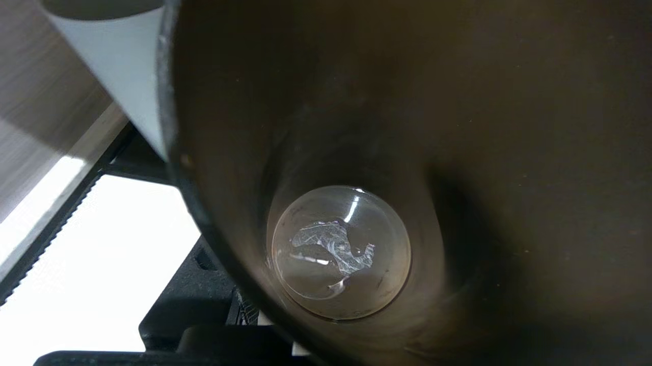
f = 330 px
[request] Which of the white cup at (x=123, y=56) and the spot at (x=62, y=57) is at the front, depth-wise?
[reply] the white cup at (x=123, y=56)
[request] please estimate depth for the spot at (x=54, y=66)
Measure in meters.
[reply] 0.246 meters
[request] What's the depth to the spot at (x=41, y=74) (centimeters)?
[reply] 23.7 centimeters
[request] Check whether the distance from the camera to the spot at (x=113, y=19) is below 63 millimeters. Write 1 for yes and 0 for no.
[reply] 0
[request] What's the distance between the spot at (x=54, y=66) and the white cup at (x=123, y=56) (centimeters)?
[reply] 14.7 centimeters
